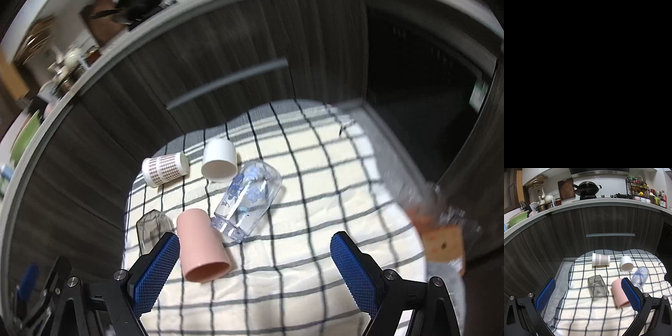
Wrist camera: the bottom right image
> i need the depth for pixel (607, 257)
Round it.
Pixel (607, 257) sits about 16 inches away.
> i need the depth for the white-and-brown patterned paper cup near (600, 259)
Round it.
The white-and-brown patterned paper cup near (600, 259) sits about 16 inches away.
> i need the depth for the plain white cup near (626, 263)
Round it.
The plain white cup near (626, 263) sits about 13 inches away.
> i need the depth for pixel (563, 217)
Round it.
Pixel (563, 217) sits about 31 inches away.
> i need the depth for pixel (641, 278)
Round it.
Pixel (641, 278) sits about 10 inches away.
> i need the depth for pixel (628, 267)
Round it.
Pixel (628, 267) sits about 14 inches away.
